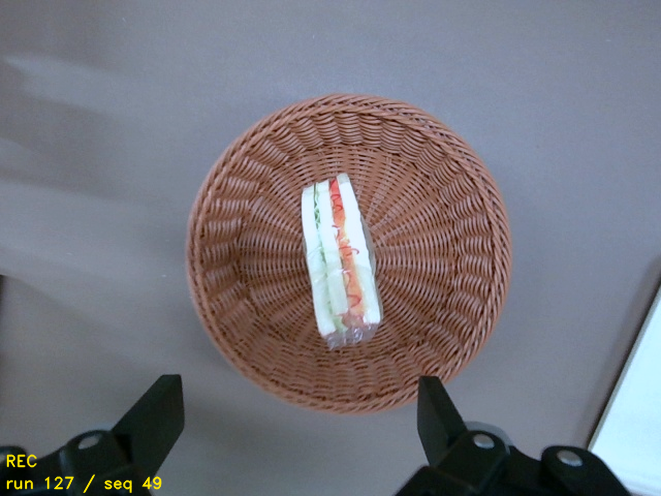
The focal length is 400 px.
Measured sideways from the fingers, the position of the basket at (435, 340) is 11.4 centimetres to the right.
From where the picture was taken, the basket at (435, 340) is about 39.6 centimetres away.
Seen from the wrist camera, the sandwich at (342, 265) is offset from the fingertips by 2.0 centimetres to the right.
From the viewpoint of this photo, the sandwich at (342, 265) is 31.2 centimetres away.
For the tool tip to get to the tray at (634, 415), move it 33.8 centimetres to the right, 16.4 centimetres down and 24.1 centimetres forward.
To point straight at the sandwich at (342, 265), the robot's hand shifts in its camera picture up.
